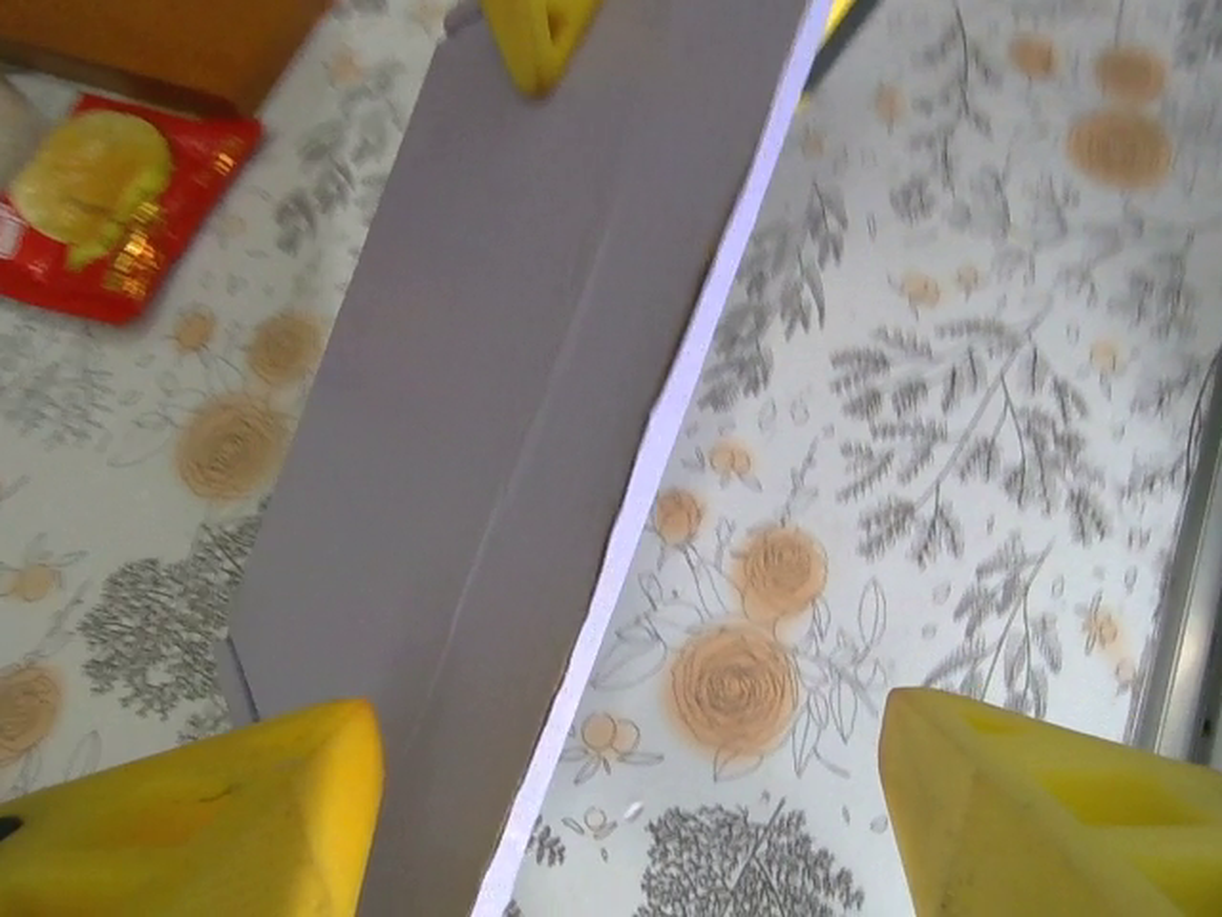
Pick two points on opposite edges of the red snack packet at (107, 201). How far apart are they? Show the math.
Physical size: about 9.4 cm
Edges: (36, 305), (168, 113)
Size in the image = sqrt((168 - 36)^2 + (305 - 113)^2) = 233 px
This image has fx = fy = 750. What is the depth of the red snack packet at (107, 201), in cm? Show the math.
Depth = focal length * physical size / size in the image = 750 * 9.4 / 233 = 30.3 cm
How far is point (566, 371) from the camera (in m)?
0.12
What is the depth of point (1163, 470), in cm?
24.7
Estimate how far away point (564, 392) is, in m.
0.11
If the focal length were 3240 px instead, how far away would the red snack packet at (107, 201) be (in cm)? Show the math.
Depth = focal length * physical size / size in the image = 3240 * 9.4 / 233 = 130.7 cm
